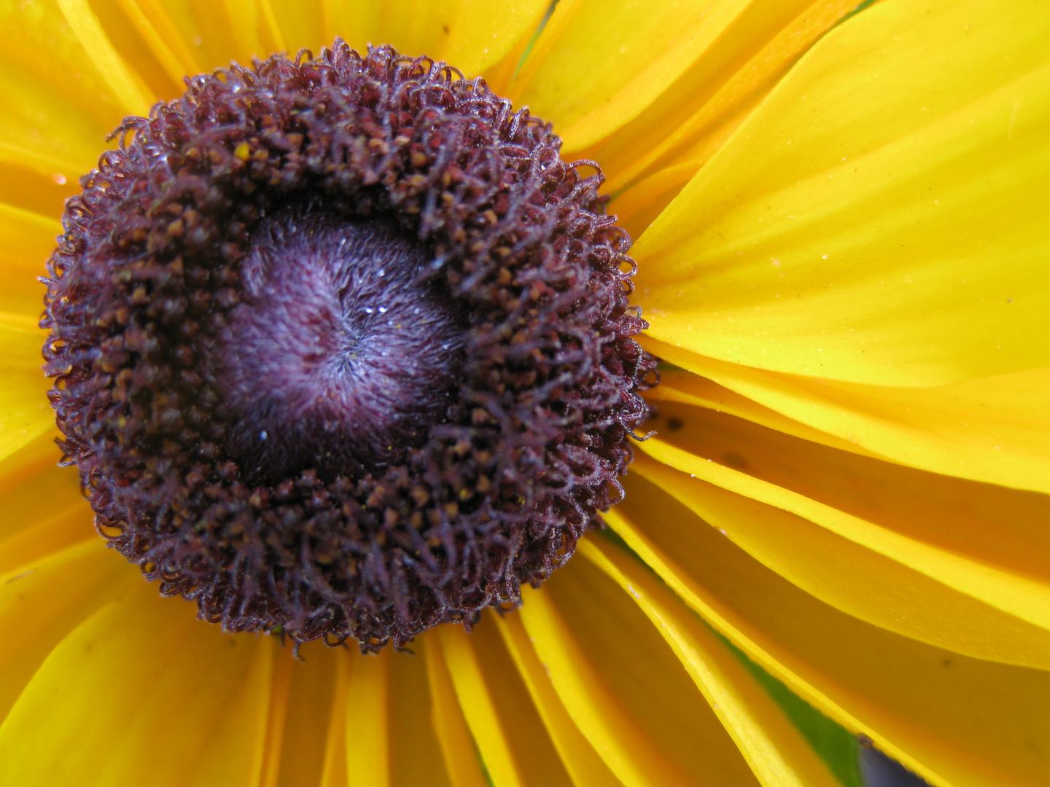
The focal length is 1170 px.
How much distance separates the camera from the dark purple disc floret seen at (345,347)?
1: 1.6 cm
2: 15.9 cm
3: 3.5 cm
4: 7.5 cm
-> 3: 3.5 cm
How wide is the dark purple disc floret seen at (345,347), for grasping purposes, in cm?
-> 1.9 cm
